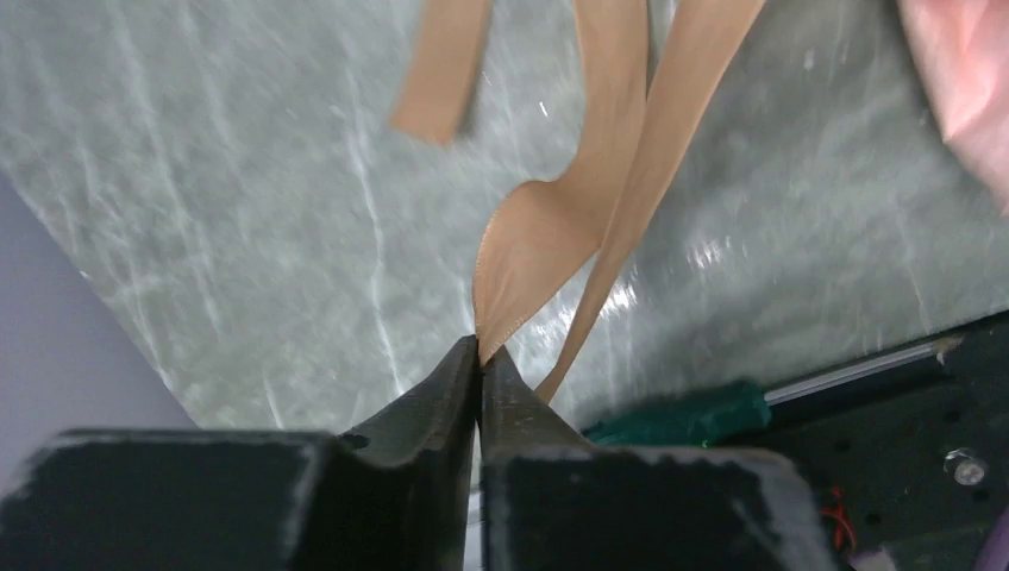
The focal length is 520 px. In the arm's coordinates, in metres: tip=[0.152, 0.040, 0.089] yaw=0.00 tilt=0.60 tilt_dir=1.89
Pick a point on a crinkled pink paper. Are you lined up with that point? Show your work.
Crinkled pink paper: pixel (958, 29)
Going straight down, the gripper lands at: (530, 269)
Gap right in the image ≈ 0.128 m
Gap up in the image ≈ 0.090 m
Image right, in the arm's axes = (cos(yaw), sin(yaw)) = (cos(0.00), sin(0.00)) = (1.000, 0.000)
Image up, in the arm's axes = (-sin(yaw), cos(yaw)) = (0.000, 1.000)
Move = gap right × image right + gap up × image up = 0.128 × (1.000, 0.000) + 0.090 × (0.000, 1.000) = (0.128, 0.090) m
Target = tip + move = (0.152, 0.040) + (0.128, 0.090) = (0.280, 0.130) m
Length of the move = √(0.128² + 0.090²) = 0.156 m
Lined up (within 0.02 m)? 0.156 ≥ 0.02, so no
